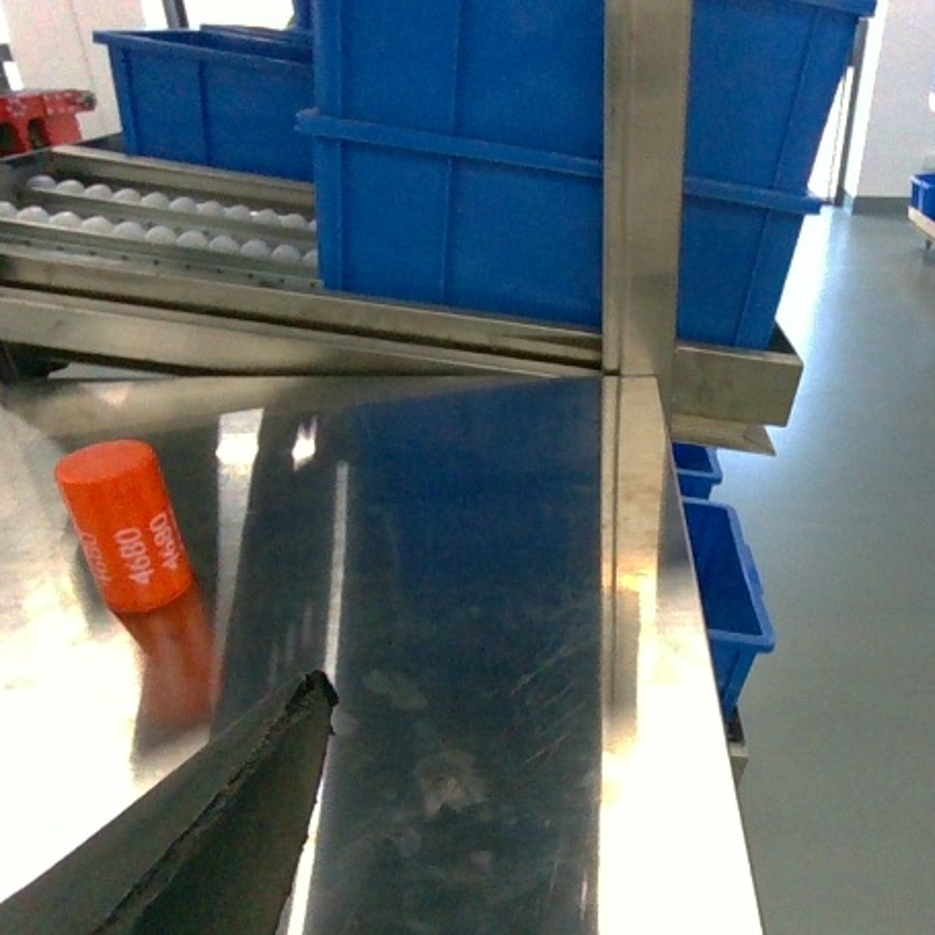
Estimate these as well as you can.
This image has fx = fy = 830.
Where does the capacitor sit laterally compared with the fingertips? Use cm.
left: 24.9

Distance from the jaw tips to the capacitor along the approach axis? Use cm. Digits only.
28.0

